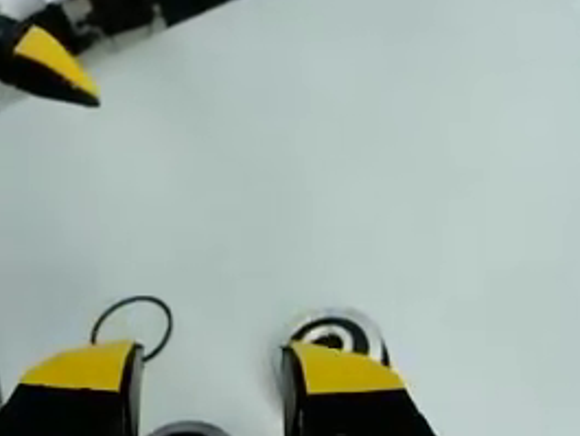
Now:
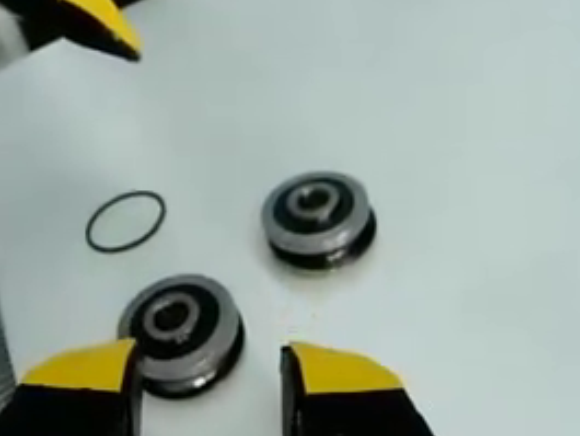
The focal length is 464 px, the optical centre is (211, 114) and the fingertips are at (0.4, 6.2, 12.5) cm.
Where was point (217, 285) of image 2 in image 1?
[220, 434]
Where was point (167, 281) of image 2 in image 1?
[171, 427]
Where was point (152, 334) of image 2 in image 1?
out of view
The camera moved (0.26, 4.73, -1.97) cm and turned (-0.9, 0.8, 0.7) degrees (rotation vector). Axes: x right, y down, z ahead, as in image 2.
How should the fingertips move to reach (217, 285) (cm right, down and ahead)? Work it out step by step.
In image 1: (220, 434)
Lens distortion: too large to triangulate
Depth ≈ 14.9 cm
Right of the camera ≈ 0.2 cm
Down from the camera ≈ 5.8 cm
Offset = (right, down, depth) - fingertips = (0.2, 5.8, 14.9) - (0.4, 6.2, 12.5) = (-0.2, -0.4, 2.4) cm
Between the fingers? no
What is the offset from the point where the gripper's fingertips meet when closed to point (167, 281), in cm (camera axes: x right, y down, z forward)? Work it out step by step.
In image 1: (171, 427)
Lens distortion: too large to triangulate
Depth ≈ 15.8 cm
Right of the camera ≈ -1.6 cm
Down from the camera ≈ 6.0 cm
Offset = (right, down, depth) - fingertips = (-1.6, 6.0, 15.8) - (0.4, 6.2, 12.5) = (-2.0, -0.2, 3.3) cm
Between the fingers? no
